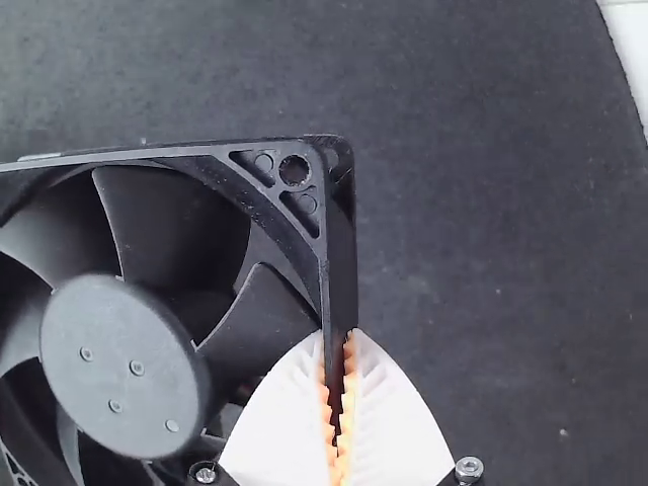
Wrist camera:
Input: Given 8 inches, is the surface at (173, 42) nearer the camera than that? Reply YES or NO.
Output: NO.
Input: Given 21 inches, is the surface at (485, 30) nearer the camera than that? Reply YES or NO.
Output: YES.
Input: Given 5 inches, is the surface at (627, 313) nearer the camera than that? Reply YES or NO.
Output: NO.
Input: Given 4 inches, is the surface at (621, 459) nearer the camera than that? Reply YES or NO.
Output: NO.
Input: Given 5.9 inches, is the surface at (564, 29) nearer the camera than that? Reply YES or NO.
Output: NO.
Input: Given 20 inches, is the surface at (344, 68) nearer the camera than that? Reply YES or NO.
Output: YES.
